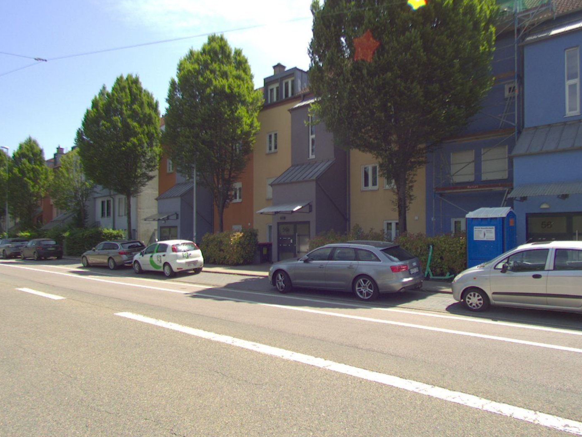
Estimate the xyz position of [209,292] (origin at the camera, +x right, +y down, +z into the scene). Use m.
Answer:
(-2.53, 2.23, 12.92)

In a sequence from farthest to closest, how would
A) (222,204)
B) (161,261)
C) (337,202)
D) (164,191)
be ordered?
1. (164,191)
2. (222,204)
3. (337,202)
4. (161,261)

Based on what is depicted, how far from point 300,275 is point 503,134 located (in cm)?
973

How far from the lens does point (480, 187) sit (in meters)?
15.8

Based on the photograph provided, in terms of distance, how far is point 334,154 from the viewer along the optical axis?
2042cm

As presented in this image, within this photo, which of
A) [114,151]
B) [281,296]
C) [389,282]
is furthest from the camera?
[114,151]

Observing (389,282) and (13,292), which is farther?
(13,292)

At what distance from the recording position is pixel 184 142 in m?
21.2

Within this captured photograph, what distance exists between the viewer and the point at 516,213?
42.4ft

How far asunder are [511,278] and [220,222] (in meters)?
21.5

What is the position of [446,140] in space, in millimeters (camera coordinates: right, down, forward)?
(6250, -3036, 16771)

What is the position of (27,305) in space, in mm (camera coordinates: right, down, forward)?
(-5753, 1842, 9068)

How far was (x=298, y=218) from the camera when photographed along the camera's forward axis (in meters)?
19.8

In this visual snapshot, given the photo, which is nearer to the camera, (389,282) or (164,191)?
(389,282)

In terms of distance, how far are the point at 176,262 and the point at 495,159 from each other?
13.5 metres

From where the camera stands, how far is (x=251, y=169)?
26057mm

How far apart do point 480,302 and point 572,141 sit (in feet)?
23.3

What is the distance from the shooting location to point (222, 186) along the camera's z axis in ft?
76.4

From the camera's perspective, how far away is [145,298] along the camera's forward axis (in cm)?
1035

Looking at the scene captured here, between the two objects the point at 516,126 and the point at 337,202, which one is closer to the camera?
the point at 516,126

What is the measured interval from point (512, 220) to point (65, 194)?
33.8 meters

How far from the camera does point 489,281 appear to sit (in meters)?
8.93

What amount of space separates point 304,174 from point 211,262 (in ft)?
21.7
